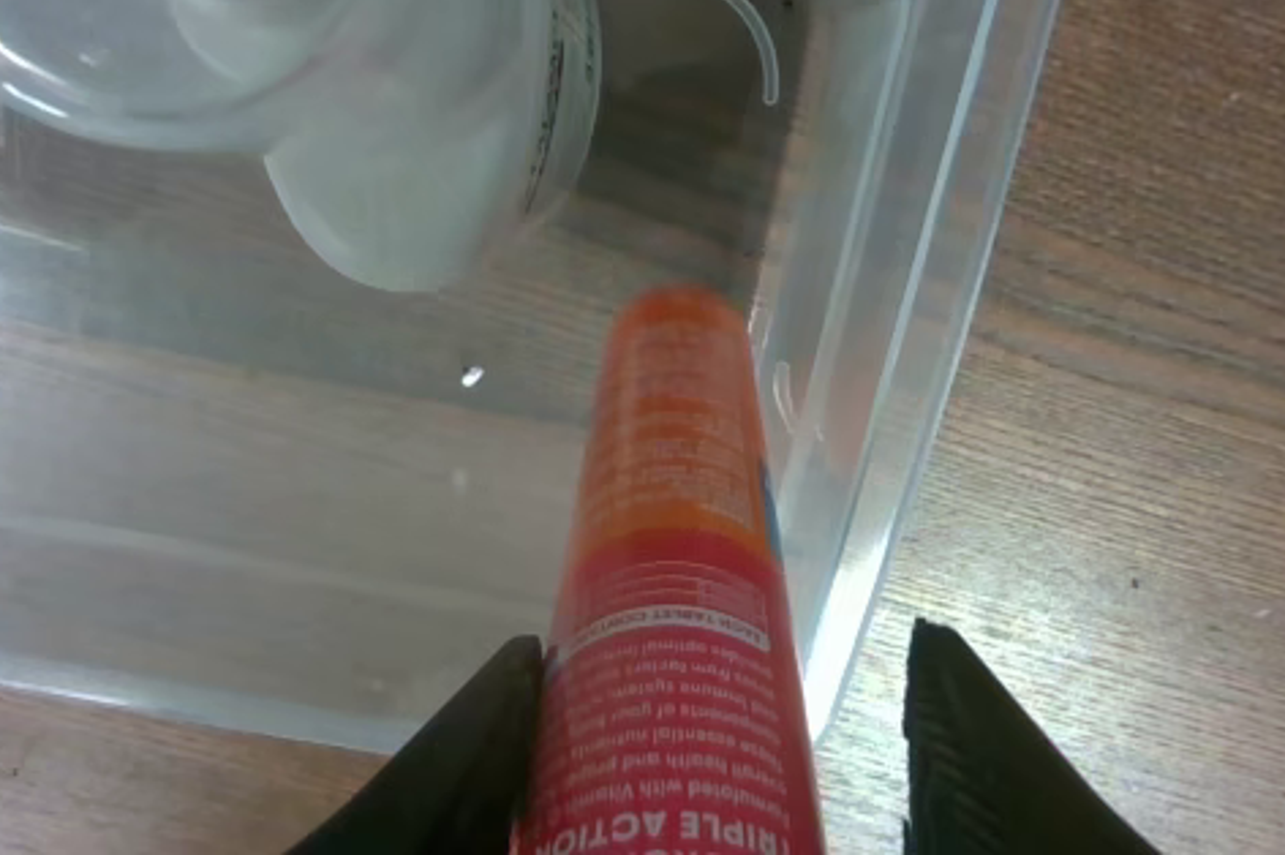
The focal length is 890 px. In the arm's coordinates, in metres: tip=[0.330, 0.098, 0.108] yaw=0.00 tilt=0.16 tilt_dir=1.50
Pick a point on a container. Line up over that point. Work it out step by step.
Container: at (205, 461)
Spot straight below the gripper: (690, 686)
Error right in the image ~ -0.119 m
Error up in the image ~ -0.023 m (measured in the arm's xy plane; from this camera angle, the point appears above the landing spot)
Image right, in the arm's axes = (cos(yaw), sin(yaw)) = (cos(0.00), sin(0.00)) = (1.000, 0.000)
Image up, in the arm's axes = (-sin(yaw), cos(yaw)) = (0.000, 1.000)
Move = error right * image right + error up * image up = -0.119 * (1.000, 0.000) + (-0.023) * (0.000, 1.000) = (-0.119, -0.023) m
New position = tip + move = (0.330, 0.098) + (-0.119, -0.023) = (0.211, 0.075) m
Length of the move = sqrt((-0.119)**2 + (-0.023)**2) = 0.121 m
Lined up already (within 0.02 m)? 0.121 >= 0.02, so no
